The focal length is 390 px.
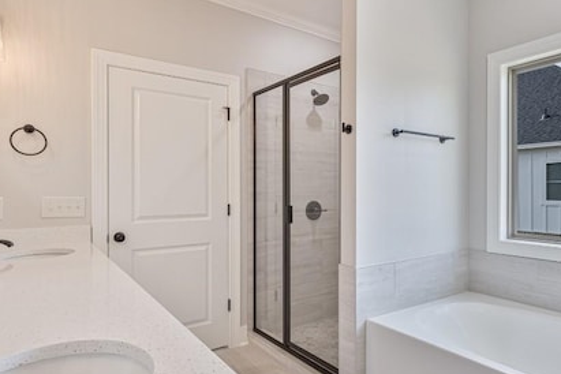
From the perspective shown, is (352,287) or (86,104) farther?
(86,104)

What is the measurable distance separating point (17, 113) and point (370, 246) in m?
2.06

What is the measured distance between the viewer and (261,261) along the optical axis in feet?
10.0

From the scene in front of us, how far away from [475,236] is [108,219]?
2373 mm

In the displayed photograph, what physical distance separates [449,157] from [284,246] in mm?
1319

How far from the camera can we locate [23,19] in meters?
2.34

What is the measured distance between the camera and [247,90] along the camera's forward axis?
9.94 feet

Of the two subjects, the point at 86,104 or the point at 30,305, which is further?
the point at 86,104

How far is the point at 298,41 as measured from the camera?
329 cm

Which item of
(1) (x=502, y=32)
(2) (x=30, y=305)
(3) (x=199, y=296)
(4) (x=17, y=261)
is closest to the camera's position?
(2) (x=30, y=305)

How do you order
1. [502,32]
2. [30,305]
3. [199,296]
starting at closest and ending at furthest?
[30,305]
[502,32]
[199,296]

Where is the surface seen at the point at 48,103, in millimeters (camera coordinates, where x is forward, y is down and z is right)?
(2398, -476, -1298)

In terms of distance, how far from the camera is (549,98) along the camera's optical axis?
2197mm

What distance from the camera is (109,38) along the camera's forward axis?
2.57 metres

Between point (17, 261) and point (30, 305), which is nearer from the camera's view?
point (30, 305)

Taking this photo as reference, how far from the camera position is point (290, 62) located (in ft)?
10.6

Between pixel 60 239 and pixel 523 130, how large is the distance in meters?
2.88

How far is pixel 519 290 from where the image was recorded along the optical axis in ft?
7.24

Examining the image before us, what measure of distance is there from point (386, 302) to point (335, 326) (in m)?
0.59

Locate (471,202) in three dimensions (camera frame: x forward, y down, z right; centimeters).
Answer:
(250, 11, 131)

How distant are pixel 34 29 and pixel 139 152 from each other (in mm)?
849

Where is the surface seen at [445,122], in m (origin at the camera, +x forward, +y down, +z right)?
(2.39, -0.42, 1.07)

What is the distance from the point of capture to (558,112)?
2.15m
